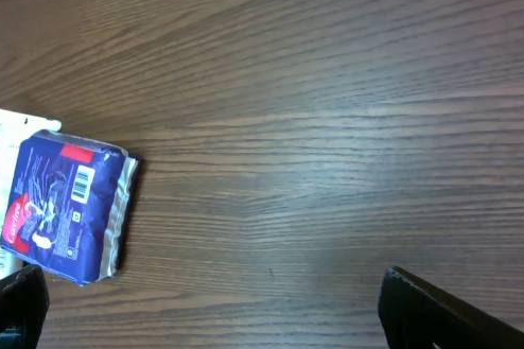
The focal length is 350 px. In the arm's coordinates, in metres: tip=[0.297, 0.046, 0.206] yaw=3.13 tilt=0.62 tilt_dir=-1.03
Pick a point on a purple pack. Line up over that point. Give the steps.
Purple pack: at (76, 172)
Where the gripper would land: (300, 219)
Error right in the picture ≈ -0.195 m
Error up in the picture ≈ 0.041 m
Picture right, in the arm's axes = (cos(yaw), sin(yaw)) = (cos(3.13), sin(3.13)) = (-1.000, 0.012)
Picture up, in the arm's axes = (-sin(yaw), cos(yaw)) = (-0.012, -1.000)
Move = error right · picture right + error up · picture up = -0.195 · (-1.000, 0.012) + 0.041 · (-0.012, -1.000) = (0.195, -0.043) m
Goal = tip + move = (0.297, 0.046) + (0.195, -0.043) = (0.492, 0.003) m
Length of the move = √(0.195² + (-0.043)²) = 0.200 m
Lined up already (within 0.02 m)? 0.200 ≥ 0.02, so no
